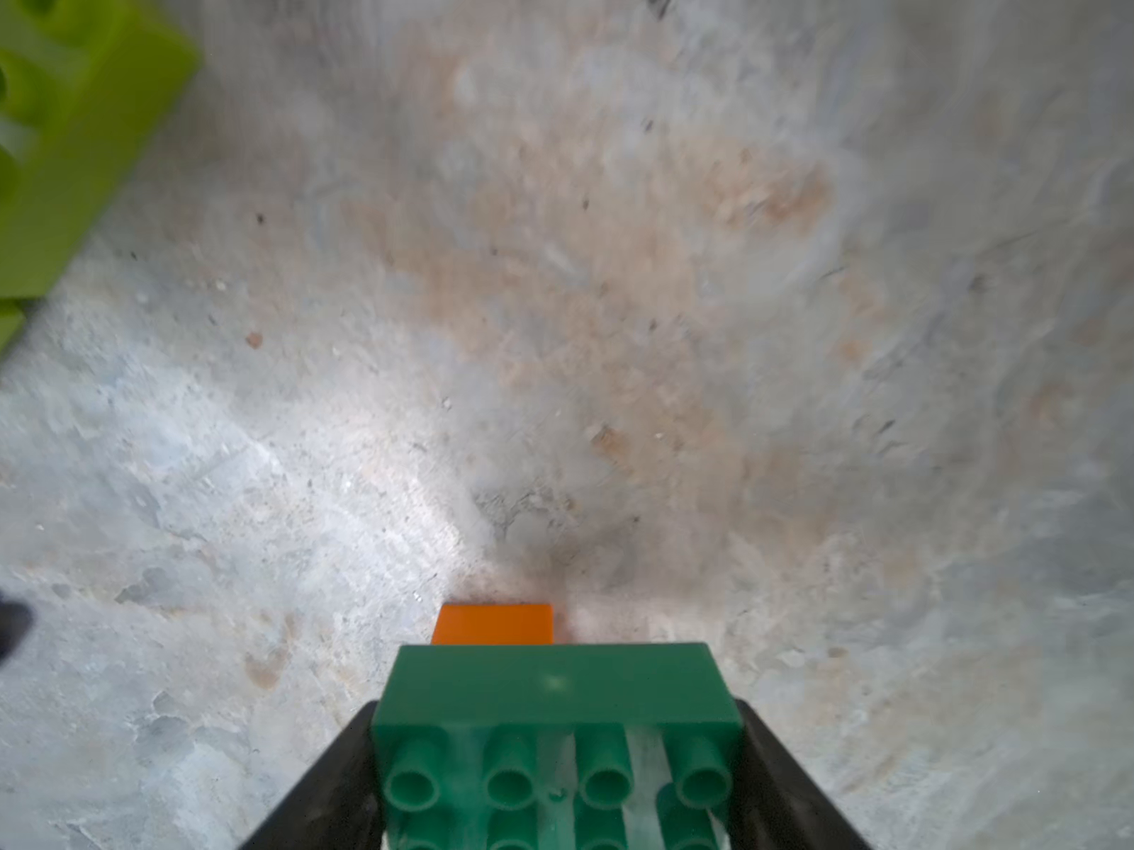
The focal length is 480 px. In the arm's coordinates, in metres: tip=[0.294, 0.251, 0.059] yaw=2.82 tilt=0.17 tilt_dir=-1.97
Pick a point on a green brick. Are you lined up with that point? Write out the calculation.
Green brick: pixel (545, 748)
Spot straight below the gripper: (550, 719)
Gap right in the picture ≈ -0.001 m
Gap up in the picture ≈ 0.011 m (measured in the arm's xy plane; from this camera angle, the point appears below the landing spot)
Picture right, in the arm's axes = (cos(yaw), sin(yaw)) = (cos(2.82), sin(2.82)) = (-0.949, 0.316)
Picture up, in the arm's axes = (-sin(yaw), cos(yaw)) = (-0.316, -0.949)
Move = gap right × picture right + gap up × picture up = -0.001 × (-0.949, 0.316) + 0.011 × (-0.316, -0.949) = (-0.003, -0.011) m
New position = tip + move = (0.294, 0.251) + (-0.003, -0.011) = (0.291, 0.240) m
Length of the move = √((-0.003)² + (-0.011)²) = 0.011 m
Lined up (within 0.02 m)? 0.011 < 0.02, so yes
